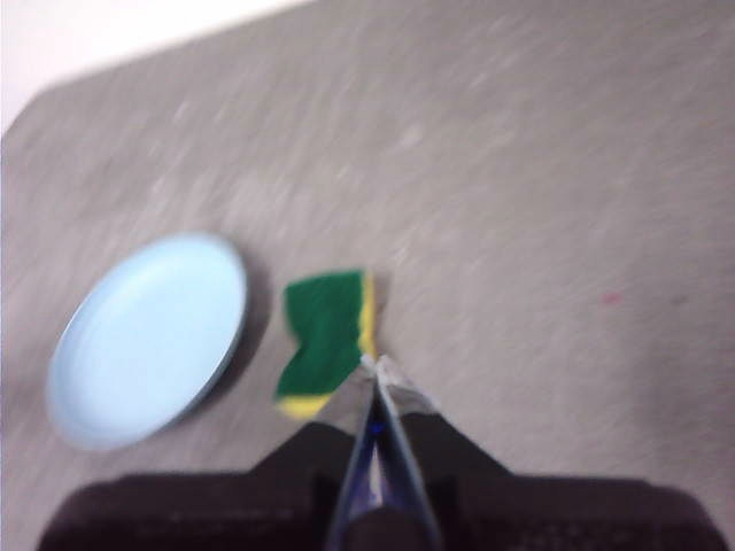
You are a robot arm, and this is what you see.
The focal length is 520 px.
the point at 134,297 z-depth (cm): 49.9
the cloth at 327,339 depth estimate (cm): 35.8
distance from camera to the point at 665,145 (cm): 37.6
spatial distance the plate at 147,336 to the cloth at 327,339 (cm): 20.4
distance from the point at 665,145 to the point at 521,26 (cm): 21.2
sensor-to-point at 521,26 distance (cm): 51.1
